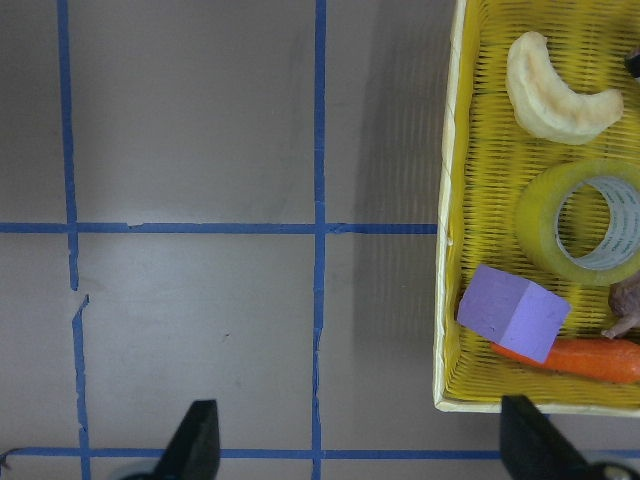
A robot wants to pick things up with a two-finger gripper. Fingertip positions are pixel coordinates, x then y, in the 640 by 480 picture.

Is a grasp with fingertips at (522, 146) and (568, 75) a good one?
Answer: Yes

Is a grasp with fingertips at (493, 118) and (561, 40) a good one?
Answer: Yes

